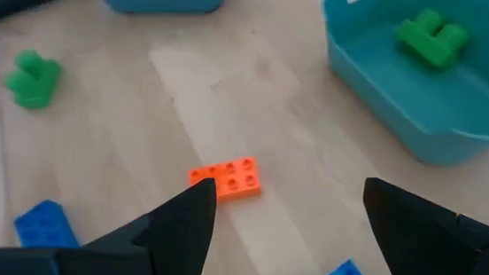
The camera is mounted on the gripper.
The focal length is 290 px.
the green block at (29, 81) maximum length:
6 centimetres
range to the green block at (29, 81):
33 centimetres
